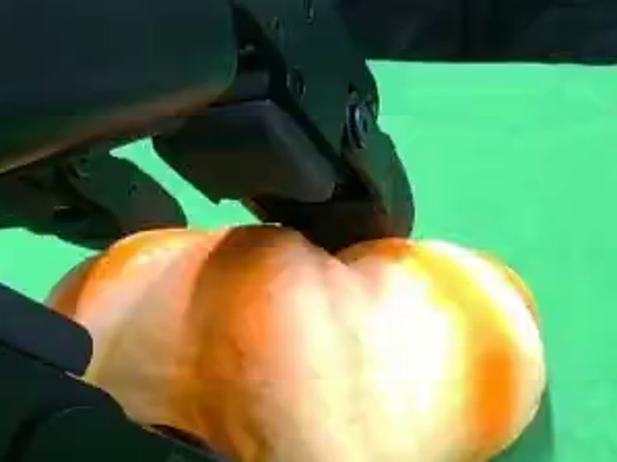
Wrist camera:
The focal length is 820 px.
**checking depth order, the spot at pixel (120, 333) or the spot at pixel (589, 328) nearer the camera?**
the spot at pixel (120, 333)

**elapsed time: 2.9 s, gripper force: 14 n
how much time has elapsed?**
2.9 s

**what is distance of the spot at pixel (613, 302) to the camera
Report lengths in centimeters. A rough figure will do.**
22 cm

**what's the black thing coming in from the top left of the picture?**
it looks like part of a black robot gripper.

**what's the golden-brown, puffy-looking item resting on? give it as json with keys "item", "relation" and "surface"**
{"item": "golden-brown puffy item", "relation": "on", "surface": "green surface"}

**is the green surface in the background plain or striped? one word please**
plain

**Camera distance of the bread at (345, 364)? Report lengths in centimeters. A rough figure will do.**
13 cm

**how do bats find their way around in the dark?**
most bats use echolocation, making sounds and listening for the echoes.

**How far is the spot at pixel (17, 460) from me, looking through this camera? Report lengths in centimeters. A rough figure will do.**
9 cm

